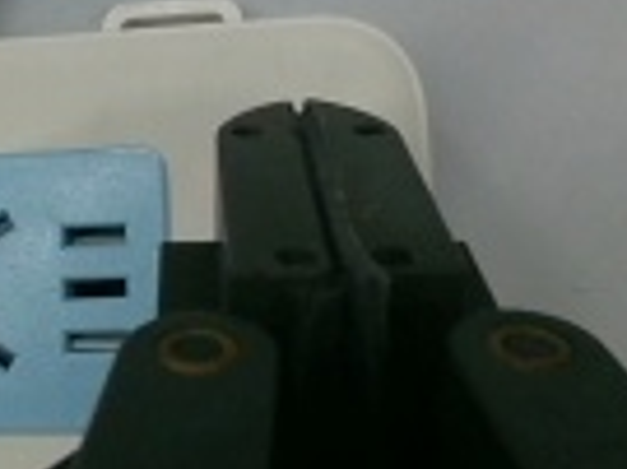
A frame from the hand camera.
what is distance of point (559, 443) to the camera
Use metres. 0.066 m
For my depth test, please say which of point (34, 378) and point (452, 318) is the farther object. point (34, 378)
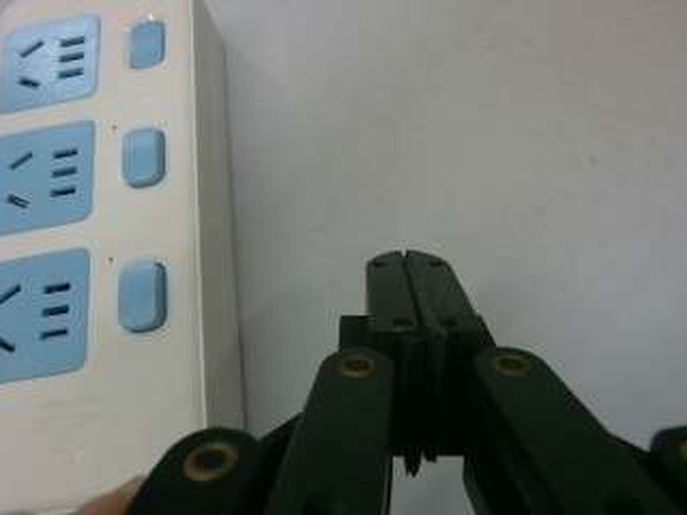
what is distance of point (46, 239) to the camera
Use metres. 0.137 m
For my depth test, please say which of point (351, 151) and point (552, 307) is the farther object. point (351, 151)
